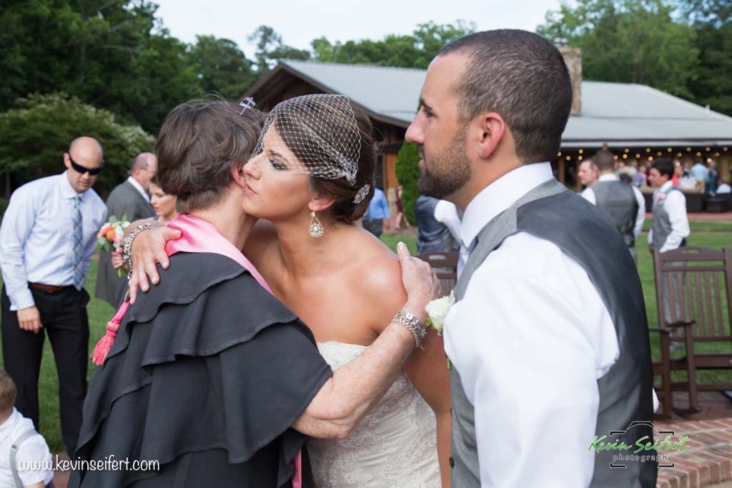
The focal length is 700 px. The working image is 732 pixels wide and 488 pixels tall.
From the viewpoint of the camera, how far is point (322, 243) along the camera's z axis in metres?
2.60

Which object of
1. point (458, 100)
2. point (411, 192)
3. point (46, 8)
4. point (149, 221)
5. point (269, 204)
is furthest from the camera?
point (46, 8)

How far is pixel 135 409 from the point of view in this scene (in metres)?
2.04

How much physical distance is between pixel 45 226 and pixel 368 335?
4052mm

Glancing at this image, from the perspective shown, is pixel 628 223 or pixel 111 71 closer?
pixel 628 223

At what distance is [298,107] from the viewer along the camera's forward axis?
96.0 inches

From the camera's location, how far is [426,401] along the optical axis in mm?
2559

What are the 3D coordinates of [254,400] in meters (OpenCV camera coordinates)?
(-0.32, 0.44, 1.99)

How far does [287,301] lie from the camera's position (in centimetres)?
274

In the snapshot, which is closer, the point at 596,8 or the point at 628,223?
the point at 628,223

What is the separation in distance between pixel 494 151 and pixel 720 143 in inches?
1430

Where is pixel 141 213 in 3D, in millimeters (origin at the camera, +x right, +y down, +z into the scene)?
(-2362, -323, 7367)

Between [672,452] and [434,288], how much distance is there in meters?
2.55

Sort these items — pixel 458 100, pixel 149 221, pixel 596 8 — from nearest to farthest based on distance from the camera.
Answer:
pixel 458 100, pixel 149 221, pixel 596 8

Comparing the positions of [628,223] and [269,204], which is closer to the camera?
[269,204]

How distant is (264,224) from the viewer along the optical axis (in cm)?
291

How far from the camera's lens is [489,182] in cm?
175

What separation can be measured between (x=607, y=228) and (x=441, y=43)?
63.0 m

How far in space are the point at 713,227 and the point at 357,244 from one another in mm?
21614

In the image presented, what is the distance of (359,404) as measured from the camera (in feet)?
6.61

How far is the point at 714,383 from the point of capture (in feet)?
22.6

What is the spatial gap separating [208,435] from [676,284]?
533 centimetres

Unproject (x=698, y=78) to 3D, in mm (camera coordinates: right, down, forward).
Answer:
(27453, -13652, 57969)
